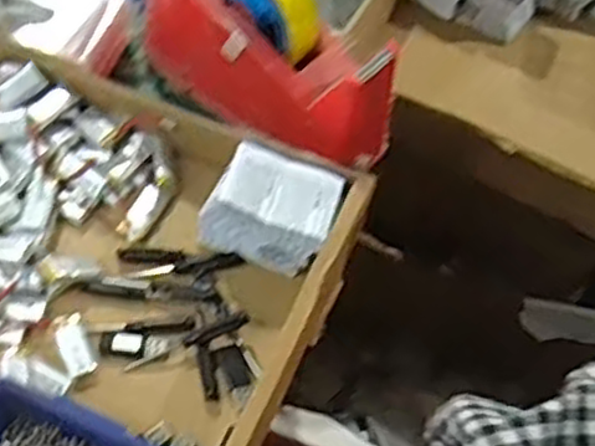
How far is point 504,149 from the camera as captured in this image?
774 mm

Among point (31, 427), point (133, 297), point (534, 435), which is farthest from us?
point (133, 297)

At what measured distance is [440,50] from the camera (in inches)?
34.67

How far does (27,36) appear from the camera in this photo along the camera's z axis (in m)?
0.605

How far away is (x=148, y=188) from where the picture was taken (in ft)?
1.923

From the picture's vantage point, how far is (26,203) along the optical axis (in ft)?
1.838

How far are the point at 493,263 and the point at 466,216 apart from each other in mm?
73

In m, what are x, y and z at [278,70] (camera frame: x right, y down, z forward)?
(-0.017, -0.100, 0.578)

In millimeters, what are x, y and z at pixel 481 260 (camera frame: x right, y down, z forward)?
(206, 48, 1016)

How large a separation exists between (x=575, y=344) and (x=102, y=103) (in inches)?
26.94

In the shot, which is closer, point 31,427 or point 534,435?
point 534,435

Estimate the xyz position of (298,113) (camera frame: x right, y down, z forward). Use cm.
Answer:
(-0.3, -7.2, 58.3)

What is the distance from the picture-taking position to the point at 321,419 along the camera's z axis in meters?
0.918

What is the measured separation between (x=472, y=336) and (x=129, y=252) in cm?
61.8

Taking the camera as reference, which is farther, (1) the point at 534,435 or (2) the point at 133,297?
(2) the point at 133,297

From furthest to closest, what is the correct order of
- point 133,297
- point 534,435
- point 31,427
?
point 133,297 > point 31,427 > point 534,435

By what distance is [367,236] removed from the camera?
104.3 cm

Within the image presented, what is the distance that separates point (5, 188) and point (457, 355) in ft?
2.302

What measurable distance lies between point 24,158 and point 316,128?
0.664 ft

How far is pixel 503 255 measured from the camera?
100.2 cm

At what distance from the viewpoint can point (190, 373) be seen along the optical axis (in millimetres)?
536

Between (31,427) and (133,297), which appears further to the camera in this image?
(133,297)

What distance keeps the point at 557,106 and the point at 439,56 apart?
121 millimetres
